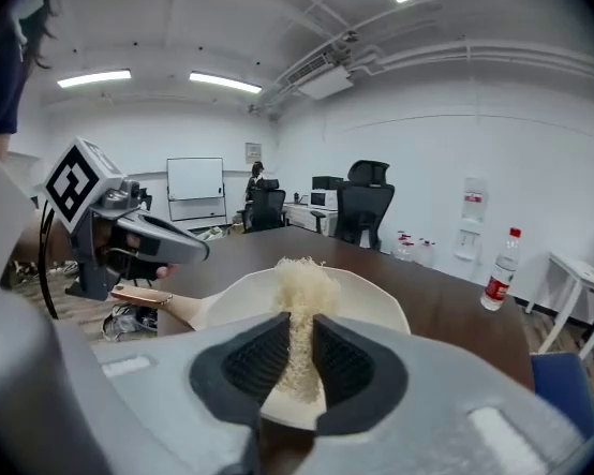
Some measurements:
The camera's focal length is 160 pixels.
1. How far back from the lens is the spot at pixel (x=288, y=182) in cm?
430
2. Give me the depth of the spot at pixel (x=240, y=184). (Unit: cm)
407
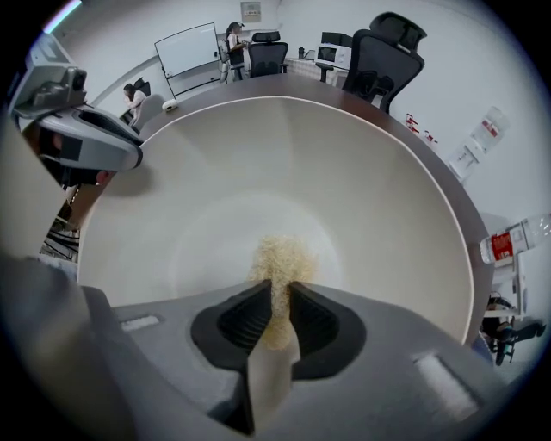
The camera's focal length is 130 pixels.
3. How far back from the lens is the spot at pixel (x=205, y=170) in cm?
14
4. Give me the depth of the spot at pixel (x=303, y=158). (Unit: cm)
14
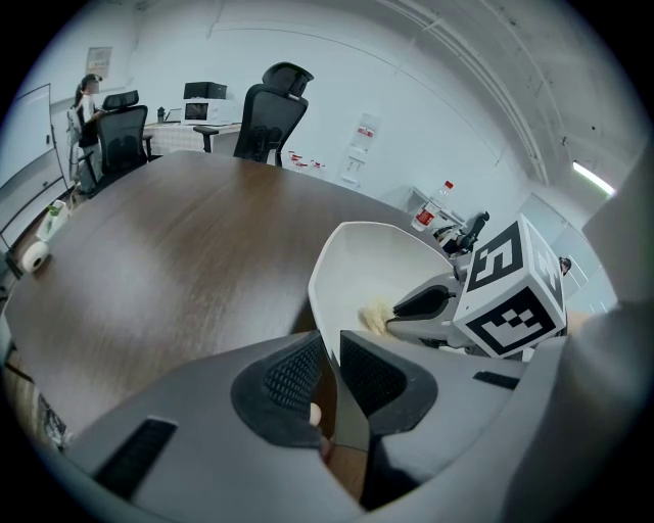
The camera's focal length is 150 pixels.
5. How far back from the lens is the sponge seen at (x=375, y=317) in cm?
21
6. Give me the depth of the spot at pixel (x=391, y=302). (Unit: cm)
24
